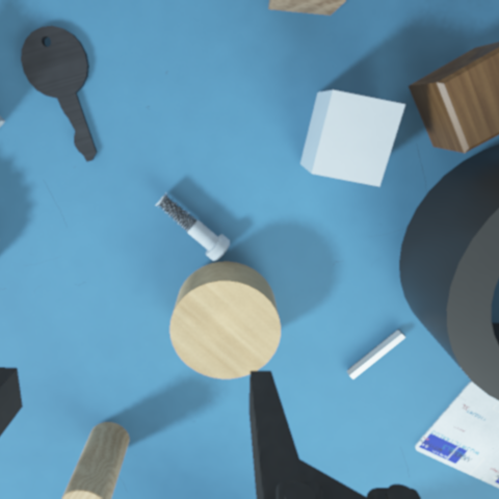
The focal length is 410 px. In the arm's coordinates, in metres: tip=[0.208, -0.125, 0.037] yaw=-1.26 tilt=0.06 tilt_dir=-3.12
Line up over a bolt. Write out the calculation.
Bolt: pixel (195, 229)
Where the gripper would land: (184, 246)
Offset right in the image ≈ 0.007 m
Offset up in the image ≈ 0.011 m
Image right, in the arm's axes = (cos(yaw), sin(yaw)) = (cos(-1.26), sin(-1.26)) = (0.306, -0.952)
Image up, in the arm's axes = (-sin(yaw), cos(yaw)) = (0.952, 0.306)
Move = offset right * image right + offset up * image up = 0.007 * (0.306, -0.952) + 0.011 * (0.952, 0.306) = (0.013, -0.003) m
Goal = tip + move = (0.208, -0.125) + (0.013, -0.003) = (0.221, -0.128) m
Distance to move = sqrt(0.013^2 + (-0.003)^2) = 0.013 m
Lined up to begin with (within 0.02 m)? 0.013 < 0.02, so yes
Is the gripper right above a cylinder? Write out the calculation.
Cylinder: pixel (226, 320)
Where the gripper would land: (184, 246)
Offset right in the image ≈ 0.021 m
Offset up in the image ≈ -0.027 m
Image right, in the arm's axes = (cos(yaw), sin(yaw)) = (cos(-1.26), sin(-1.26)) = (0.306, -0.952)
Image up, in the arm's axes = (-sin(yaw), cos(yaw)) = (0.952, 0.306)
Move = offset right * image right + offset up * image up = 0.021 * (0.306, -0.952) + (-0.027) * (0.952, 0.306) = (-0.019, -0.028) m
Goal = tip + move = (0.208, -0.125) + (-0.019, -0.028) = (0.189, -0.153) m
Distance to move = sqrt((-0.019)^2 + (-0.028)^2) = 0.034 m
Lined up (within 0.02 m)? 0.034 >= 0.02, so no
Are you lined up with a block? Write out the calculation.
Block: pixel (350, 136)
Where the gripper would land: (184, 246)
Offset right in the image ≈ 0.068 m
Offset up in the image ≈ 0.055 m
Image right, in the arm's axes = (cos(yaw), sin(yaw)) = (cos(-1.26), sin(-1.26)) = (0.306, -0.952)
Image up, in the arm's axes = (-sin(yaw), cos(yaw)) = (0.952, 0.306)
Move = offset right * image right + offset up * image up = 0.068 * (0.306, -0.952) + 0.055 * (0.952, 0.306) = (0.073, -0.048) m
Goal = tip + move = (0.208, -0.125) + (0.073, -0.048) = (0.281, -0.173) m
Distance to move = sqrt(0.073^2 + (-0.048)^2) = 0.087 m
Lined up (within 0.02 m)? 0.087 >= 0.02, so no
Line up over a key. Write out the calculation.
Key: pixel (60, 77)
Where the gripper would land: (184, 246)
Offset right in the image ≈ -0.051 m
Offset up in the image ≈ 0.076 m
Image right, in the arm's axes = (cos(yaw), sin(yaw)) = (cos(-1.26), sin(-1.26)) = (0.306, -0.952)
Image up, in the arm's axes = (-sin(yaw), cos(yaw)) = (0.952, 0.306)
Move = offset right * image right + offset up * image up = -0.051 * (0.306, -0.952) + 0.076 * (0.952, 0.306) = (0.057, 0.072) m
Goal = tip + move = (0.208, -0.125) + (0.057, 0.072) = (0.265, -0.053) m
Distance to move = sqrt(0.057^2 + 0.072^2) = 0.092 m
Lined up to begin with (within 0.02 m)? 0.092 >= 0.02, so no
